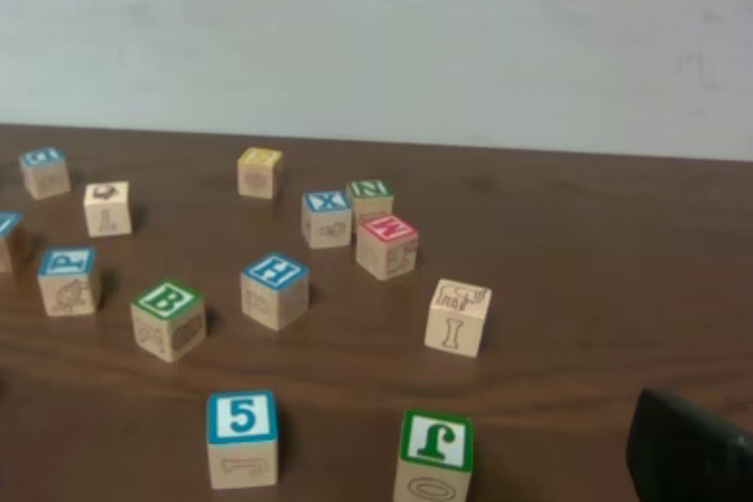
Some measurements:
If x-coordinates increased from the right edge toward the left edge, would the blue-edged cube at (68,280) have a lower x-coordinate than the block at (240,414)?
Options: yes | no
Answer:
no
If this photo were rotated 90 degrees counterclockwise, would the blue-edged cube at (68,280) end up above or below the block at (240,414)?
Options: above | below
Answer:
below
